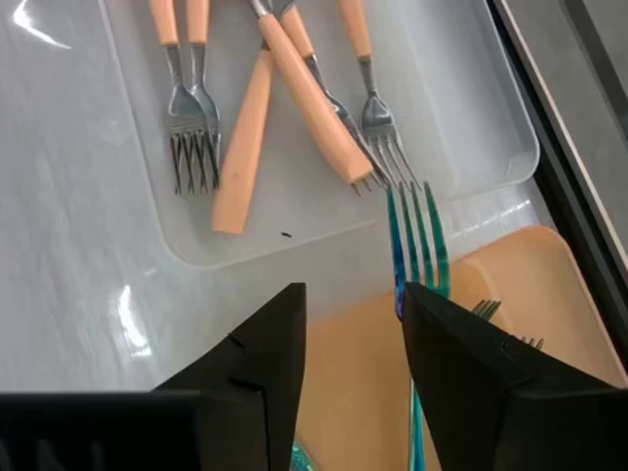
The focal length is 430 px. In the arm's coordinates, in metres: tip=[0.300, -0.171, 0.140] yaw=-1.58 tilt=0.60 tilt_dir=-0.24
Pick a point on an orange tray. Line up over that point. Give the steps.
Orange tray: pixel (497, 301)
Spot straight below the gripper: (305, 321)
Gap right in the image ≈ 0.116 m
Gap up in the image ≈ 0.011 m
Image right, in the arm's axes = (cos(yaw), sin(yaw)) = (cos(-1.58), sin(-1.58)) = (-0.009, -1.000)
Image up, in the arm's axes = (-sin(yaw), cos(yaw)) = (1.000, -0.009)
Move = gap right · image right + gap up · image up = 0.116 · (-0.009, -1.000) + 0.011 · (1.000, -0.009) = (0.010, -0.116) m
Goal = tip + move = (0.300, -0.171) + (0.010, -0.116) = (0.310, -0.287) m
Distance to move = √(0.010² + (-0.116)²) = 0.116 m
Lined up to begin with (within 0.02 m)? 0.116 ≥ 0.02, so no
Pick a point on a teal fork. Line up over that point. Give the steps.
Teal fork: pixel (415, 249)
Spot straight below the gripper: (305, 321)
Gap right in the image ≈ 0.041 m
Gap up in the image ≈ 0.029 m
Image right, in the arm's axes = (cos(yaw), sin(yaw)) = (cos(-1.58), sin(-1.58)) = (-0.009, -1.000)
Image up, in the arm's axes = (-sin(yaw), cos(yaw)) = (1.000, -0.009)
Move = gap right · image right + gap up · image up = 0.041 · (-0.009, -1.000) + 0.029 · (1.000, -0.009) = (0.029, -0.041) m
Goal = tip + move = (0.300, -0.171) + (0.029, -0.041) = (0.329, -0.212) m
Distance to move = √(0.029² + (-0.041)²) = 0.050 m
Lined up to begin with (within 0.02 m)? 0.050 ≥ 0.02, so no
